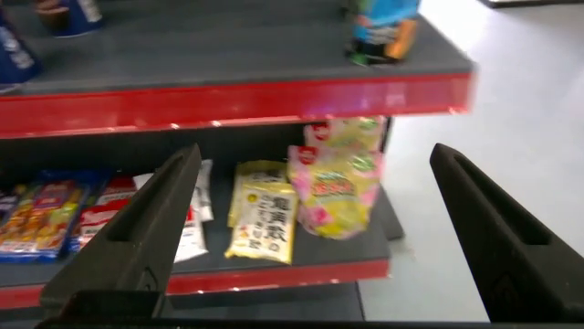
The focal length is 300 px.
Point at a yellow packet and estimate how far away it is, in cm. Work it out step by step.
Pixel: (265, 219)
Endpoints: (240, 218), (294, 224)
Size in the image = √((294 - 240)² + (224 - 218)²) = 54 px
True size ≈ 11.7 cm
Depth = focal length · true size / size in the image = 300 · 11.7 / 54 = 65.0 cm
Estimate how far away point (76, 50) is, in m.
0.366
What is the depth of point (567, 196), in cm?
137.8
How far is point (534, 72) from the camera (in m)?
1.951
